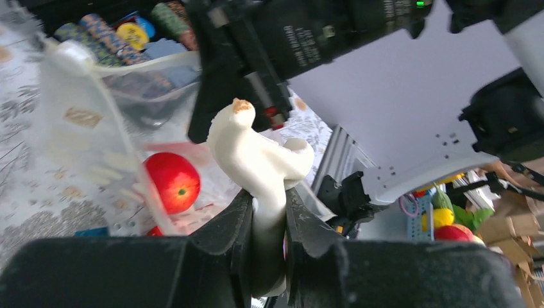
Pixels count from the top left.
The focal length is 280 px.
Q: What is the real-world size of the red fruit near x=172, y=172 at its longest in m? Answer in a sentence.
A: The longest measurement of the red fruit near x=172, y=172 is around 0.076 m.
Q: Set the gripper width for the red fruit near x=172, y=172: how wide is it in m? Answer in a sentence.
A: A grasp on the red fruit near x=172, y=172 requires a jaw opening of about 0.051 m.
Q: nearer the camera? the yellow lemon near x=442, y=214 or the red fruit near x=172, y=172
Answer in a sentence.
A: Comparing how far the yellow lemon near x=442, y=214 and the red fruit near x=172, y=172 are from the camera, the nearer is the red fruit.
